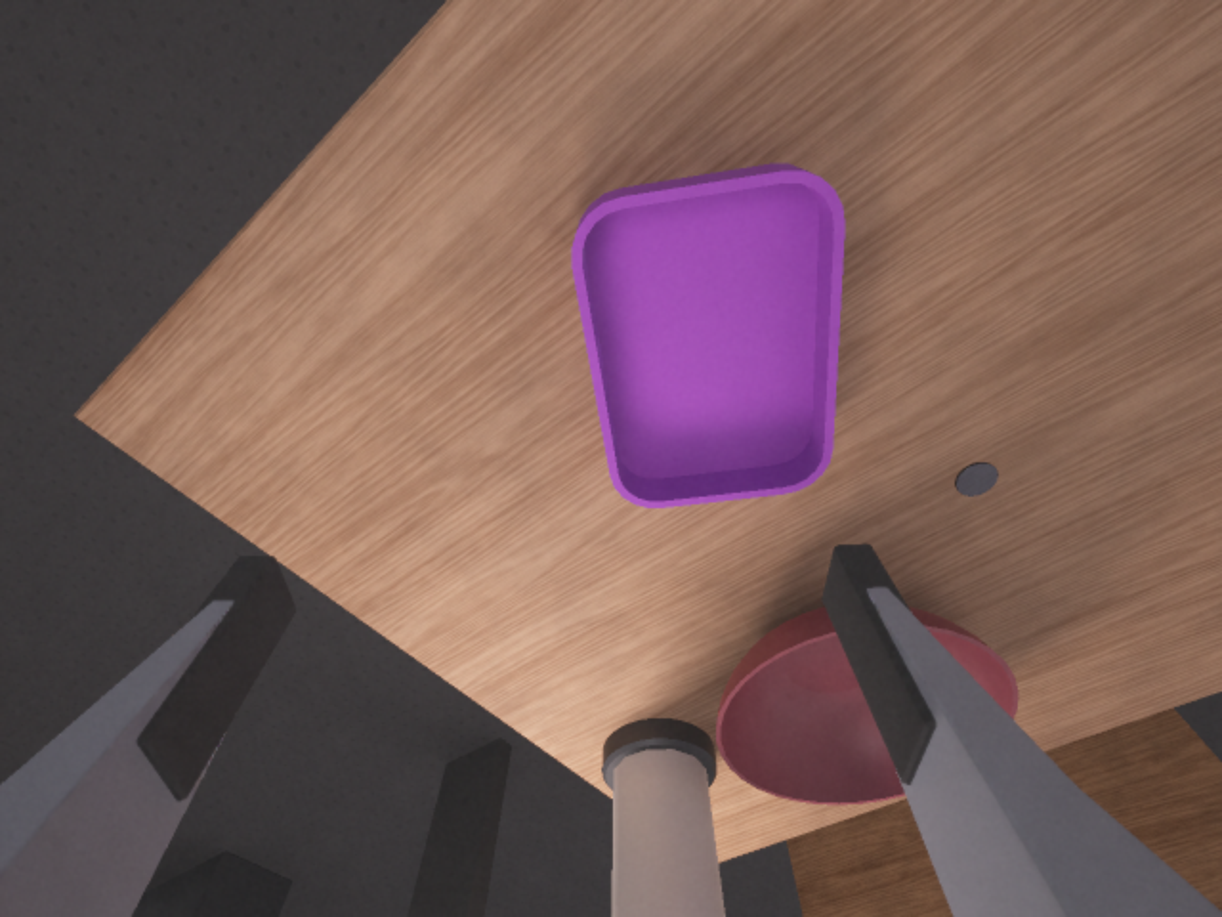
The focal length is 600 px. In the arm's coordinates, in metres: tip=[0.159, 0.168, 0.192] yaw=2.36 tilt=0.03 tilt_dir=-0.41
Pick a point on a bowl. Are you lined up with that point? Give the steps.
Bowl: pixel (825, 713)
Where the gripper would land: (593, 294)
Gap right in the image ~ 0.163 m
Gap up in the image ~ -0.308 m
Image right, in the arm's axes = (cos(yaw), sin(yaw)) = (cos(2.36), sin(2.36)) = (-0.710, 0.704)
Image up, in the arm's axes = (-sin(yaw), cos(yaw)) = (-0.704, -0.710)
Move = gap right * image right + gap up * image up = 0.163 * (-0.710, 0.704) + (-0.308) * (-0.704, -0.710) = (0.101, 0.333) m
Goal = tip + move = (0.159, 0.168) + (0.101, 0.333) = (0.260, 0.501) m
Length of the move = sqrt(0.101**2 + 0.333**2) = 0.348 m
Lined up (within 0.02 m)? 0.348 >= 0.02, so no
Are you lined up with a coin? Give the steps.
Coin: pixel (976, 478)
Where the gripper would land: (593, 294)
Gap right in the image ~ 0.212 m
Gap up in the image ~ -0.104 m
Image right, in the arm's axes = (cos(yaw), sin(yaw)) = (cos(2.36), sin(2.36)) = (-0.710, 0.704)
Image up, in the arm's axes = (-sin(yaw), cos(yaw)) = (-0.704, -0.710)
Move = gap right * image right + gap up * image up = 0.212 * (-0.710, 0.704) + (-0.104) * (-0.704, -0.710) = (-0.077, 0.223) m
Goal = tip + move = (0.159, 0.168) + (-0.077, 0.223) = (0.082, 0.391) m
Length of the move = sqrt((-0.077)**2 + 0.223**2) = 0.236 m
Lined up (within 0.02 m)? 0.236 >= 0.02, so no
